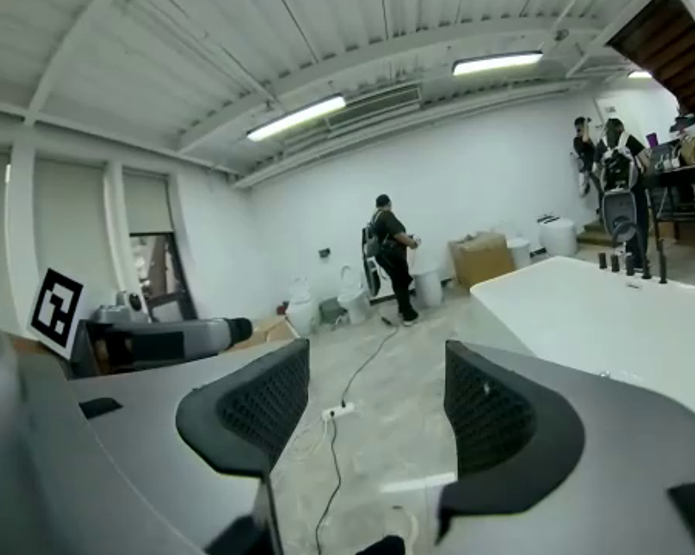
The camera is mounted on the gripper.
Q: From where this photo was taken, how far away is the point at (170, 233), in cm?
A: 262.5
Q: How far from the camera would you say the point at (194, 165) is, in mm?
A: 2789
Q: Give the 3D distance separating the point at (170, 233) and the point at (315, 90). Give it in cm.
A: 253.7
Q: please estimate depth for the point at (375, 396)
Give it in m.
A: 1.650
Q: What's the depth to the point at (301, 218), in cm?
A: 379.3
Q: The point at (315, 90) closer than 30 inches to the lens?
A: no
